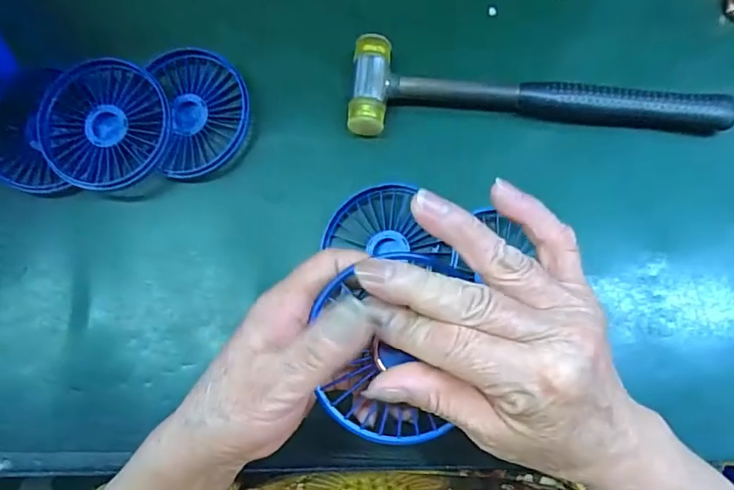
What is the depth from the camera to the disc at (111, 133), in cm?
36.0
